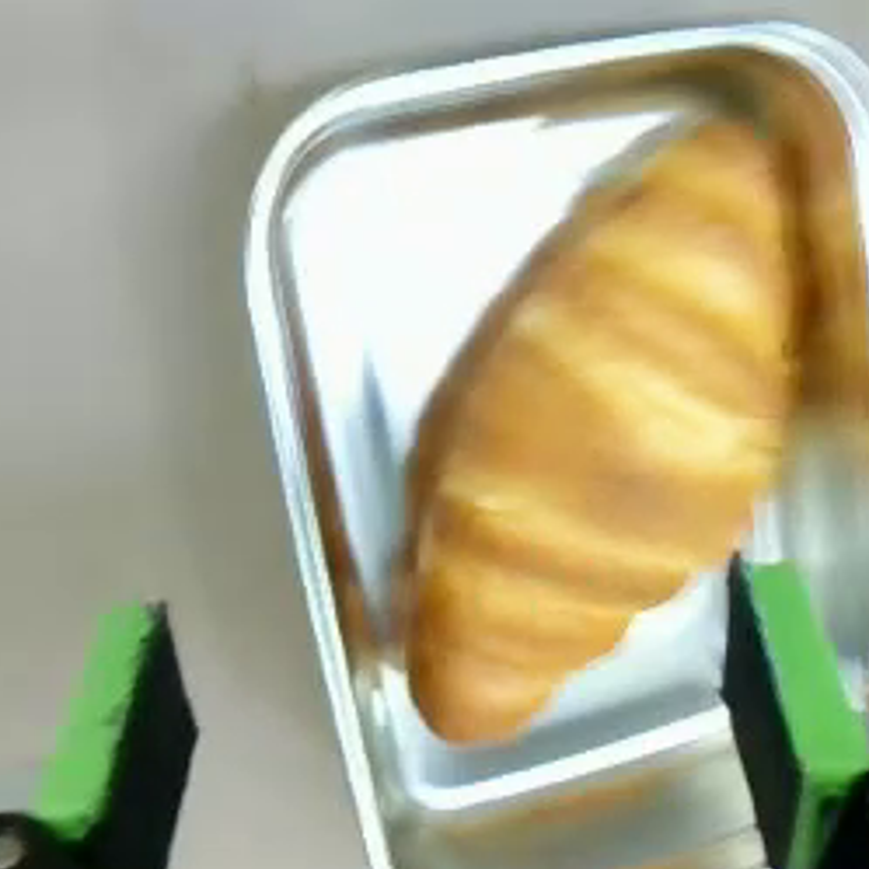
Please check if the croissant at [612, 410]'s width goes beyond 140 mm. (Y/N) N
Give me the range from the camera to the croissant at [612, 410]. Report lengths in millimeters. The z-distance from the camera to the croissant at [612, 410] is 250 mm.
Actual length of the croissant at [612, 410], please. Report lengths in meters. The object referred to as the croissant at [612, 410] is roughly 0.135 m long.
